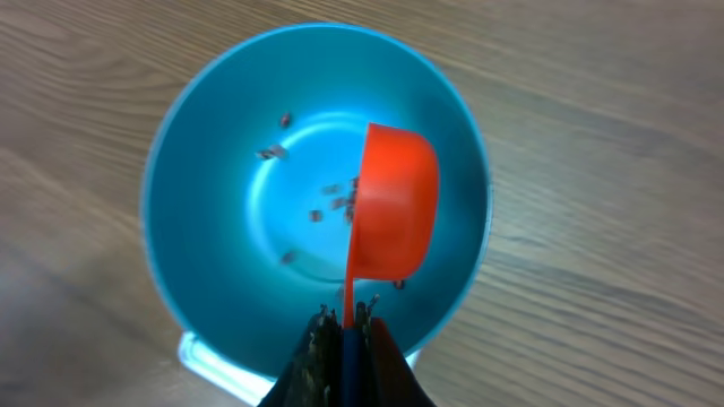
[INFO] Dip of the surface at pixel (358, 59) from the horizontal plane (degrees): 79
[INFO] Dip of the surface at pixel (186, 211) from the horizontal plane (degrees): 76
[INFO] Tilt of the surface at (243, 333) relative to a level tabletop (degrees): 76
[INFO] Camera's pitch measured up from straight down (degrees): 12
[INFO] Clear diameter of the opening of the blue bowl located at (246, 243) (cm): 16
